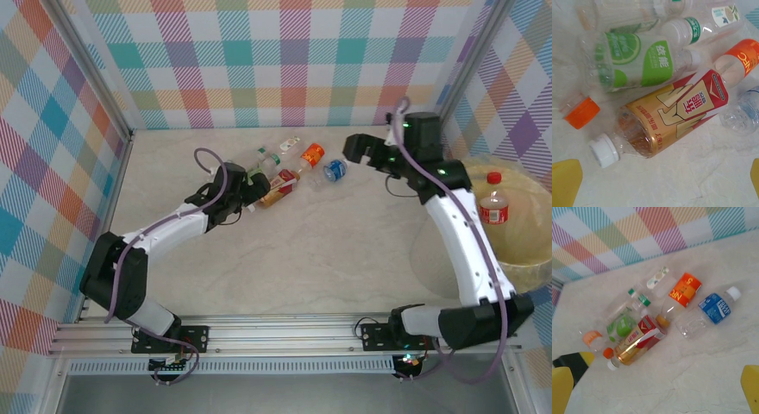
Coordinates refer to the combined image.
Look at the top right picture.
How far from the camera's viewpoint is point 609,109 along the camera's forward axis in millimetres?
211

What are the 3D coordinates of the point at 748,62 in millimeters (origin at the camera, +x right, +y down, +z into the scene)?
(161, -71, 281)

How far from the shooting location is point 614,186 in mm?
199

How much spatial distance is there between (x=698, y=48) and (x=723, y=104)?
0.14m

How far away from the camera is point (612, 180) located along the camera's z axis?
199 millimetres

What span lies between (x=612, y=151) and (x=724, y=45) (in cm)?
31.8

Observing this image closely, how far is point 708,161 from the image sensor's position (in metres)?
0.28

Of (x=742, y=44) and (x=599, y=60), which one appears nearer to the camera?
(x=599, y=60)

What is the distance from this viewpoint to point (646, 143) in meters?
0.16

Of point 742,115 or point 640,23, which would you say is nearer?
point 640,23

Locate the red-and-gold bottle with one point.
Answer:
[671,114]

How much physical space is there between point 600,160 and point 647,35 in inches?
5.52

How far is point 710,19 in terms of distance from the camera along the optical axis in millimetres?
254

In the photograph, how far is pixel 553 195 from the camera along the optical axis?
73 mm

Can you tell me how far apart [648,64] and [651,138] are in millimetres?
77

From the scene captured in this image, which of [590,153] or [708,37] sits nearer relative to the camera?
[590,153]

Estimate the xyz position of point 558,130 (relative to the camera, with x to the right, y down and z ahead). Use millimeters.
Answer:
(-101, 28, 181)

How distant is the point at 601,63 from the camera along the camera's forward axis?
0.528ft
